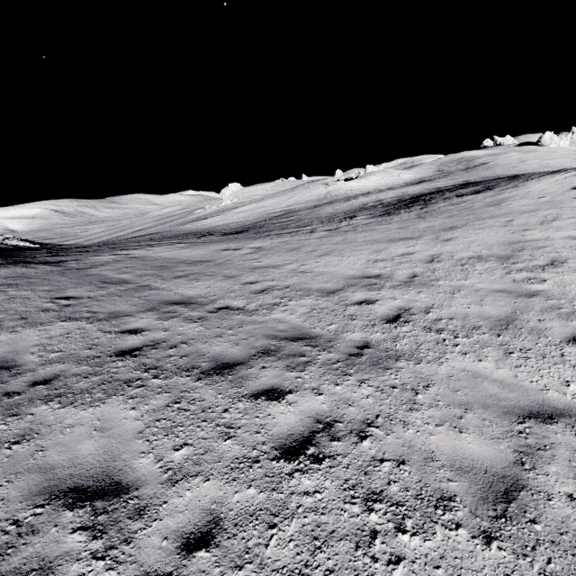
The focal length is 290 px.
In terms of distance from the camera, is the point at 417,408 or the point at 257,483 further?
the point at 417,408

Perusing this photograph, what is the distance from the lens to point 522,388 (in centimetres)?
455

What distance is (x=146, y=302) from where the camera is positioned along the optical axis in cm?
864

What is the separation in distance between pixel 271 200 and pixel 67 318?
140 feet

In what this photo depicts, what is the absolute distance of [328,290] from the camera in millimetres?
8633

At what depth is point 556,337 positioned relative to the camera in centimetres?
549

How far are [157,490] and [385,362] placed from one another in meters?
3.98

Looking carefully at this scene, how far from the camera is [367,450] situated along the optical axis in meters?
3.58

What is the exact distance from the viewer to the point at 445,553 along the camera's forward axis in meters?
2.58

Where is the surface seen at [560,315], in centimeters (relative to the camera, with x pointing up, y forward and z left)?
(-58, 611, -577)

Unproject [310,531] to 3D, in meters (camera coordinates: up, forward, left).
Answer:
(-2.34, 2.77, -0.22)

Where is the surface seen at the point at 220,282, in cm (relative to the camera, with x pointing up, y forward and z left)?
(21, 1030, 243)

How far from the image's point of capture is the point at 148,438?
3779mm

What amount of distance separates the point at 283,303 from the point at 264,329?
1.49 metres

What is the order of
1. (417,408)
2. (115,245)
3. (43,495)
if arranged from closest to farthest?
(43,495)
(417,408)
(115,245)

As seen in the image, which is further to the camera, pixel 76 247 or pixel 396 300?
pixel 76 247

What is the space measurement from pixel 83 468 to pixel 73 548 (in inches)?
35.5

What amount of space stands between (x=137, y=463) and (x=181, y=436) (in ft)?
1.83

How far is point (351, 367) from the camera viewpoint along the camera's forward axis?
204 inches

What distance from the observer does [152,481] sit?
324cm

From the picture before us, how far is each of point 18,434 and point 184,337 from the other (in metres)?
3.01

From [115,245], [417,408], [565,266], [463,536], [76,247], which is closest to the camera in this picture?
[463,536]

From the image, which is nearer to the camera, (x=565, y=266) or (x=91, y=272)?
(x=565, y=266)
